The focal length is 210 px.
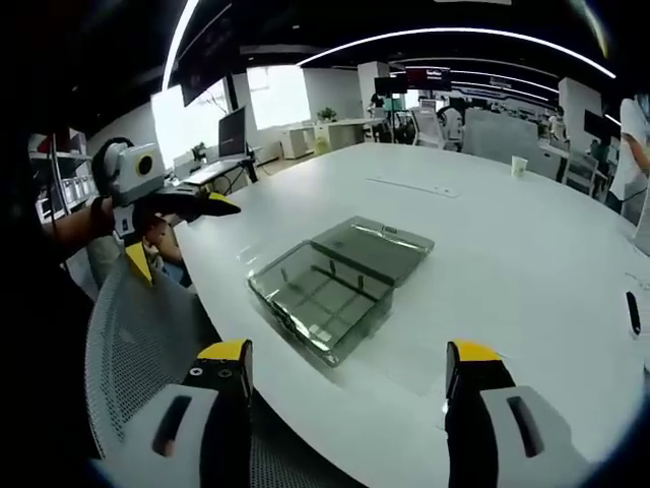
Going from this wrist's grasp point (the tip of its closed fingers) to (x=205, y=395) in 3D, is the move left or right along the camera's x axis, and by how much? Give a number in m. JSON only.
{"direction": "left", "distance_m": 0.062}

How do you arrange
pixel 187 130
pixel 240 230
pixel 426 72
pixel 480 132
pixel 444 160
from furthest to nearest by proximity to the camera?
pixel 187 130 → pixel 426 72 → pixel 480 132 → pixel 444 160 → pixel 240 230

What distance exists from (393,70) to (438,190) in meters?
6.377

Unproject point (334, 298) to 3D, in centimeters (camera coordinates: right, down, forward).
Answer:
(-1.1, 7.3, 29.1)

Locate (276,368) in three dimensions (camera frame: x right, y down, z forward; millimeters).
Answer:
(-77, 143, 211)

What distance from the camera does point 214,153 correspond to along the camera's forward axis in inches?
89.81

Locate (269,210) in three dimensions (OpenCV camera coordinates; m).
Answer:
(-0.204, -0.098, 0.569)

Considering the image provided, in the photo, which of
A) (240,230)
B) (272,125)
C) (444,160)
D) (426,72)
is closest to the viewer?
(240,230)

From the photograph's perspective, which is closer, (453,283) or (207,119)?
(453,283)

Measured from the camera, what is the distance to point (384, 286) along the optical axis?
0.257 metres

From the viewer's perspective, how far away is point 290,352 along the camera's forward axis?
22.8cm

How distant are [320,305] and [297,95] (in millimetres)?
5620

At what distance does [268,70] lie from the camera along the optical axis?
11.657ft

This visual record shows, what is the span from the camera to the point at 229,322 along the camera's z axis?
0.270m

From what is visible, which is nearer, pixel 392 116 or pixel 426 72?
pixel 426 72

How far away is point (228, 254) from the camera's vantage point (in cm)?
41.8

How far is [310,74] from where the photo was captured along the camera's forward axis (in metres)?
4.187

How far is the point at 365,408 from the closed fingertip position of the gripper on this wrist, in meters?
0.112

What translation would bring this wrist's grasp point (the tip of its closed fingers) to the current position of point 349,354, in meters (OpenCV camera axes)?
(-0.003, 0.067, 0.092)

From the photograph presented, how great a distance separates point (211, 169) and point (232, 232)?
2.016 feet

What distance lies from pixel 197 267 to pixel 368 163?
0.732m

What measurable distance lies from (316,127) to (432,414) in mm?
4369

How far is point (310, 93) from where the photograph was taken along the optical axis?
4419 mm

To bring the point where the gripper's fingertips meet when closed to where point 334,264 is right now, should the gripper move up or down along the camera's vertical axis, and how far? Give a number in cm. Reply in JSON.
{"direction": "up", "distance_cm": 2.7}

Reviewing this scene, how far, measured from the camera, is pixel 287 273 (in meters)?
0.325

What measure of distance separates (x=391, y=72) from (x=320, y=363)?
6829mm

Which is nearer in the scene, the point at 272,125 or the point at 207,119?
the point at 207,119
